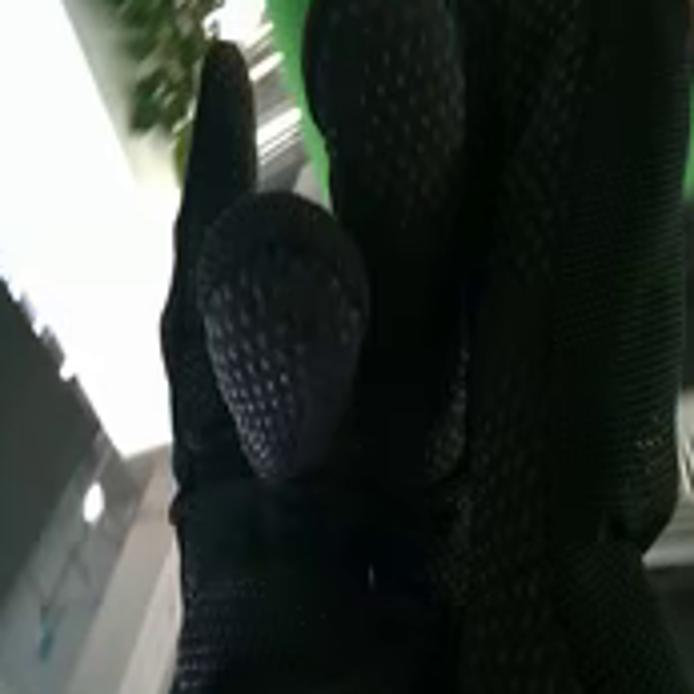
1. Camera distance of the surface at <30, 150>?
2695 millimeters.
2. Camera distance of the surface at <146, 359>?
3155 millimeters.
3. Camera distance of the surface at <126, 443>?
3419 millimeters.
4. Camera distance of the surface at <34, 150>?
2694 millimeters.
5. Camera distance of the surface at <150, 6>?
2632 millimeters.
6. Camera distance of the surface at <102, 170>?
2725 millimeters.
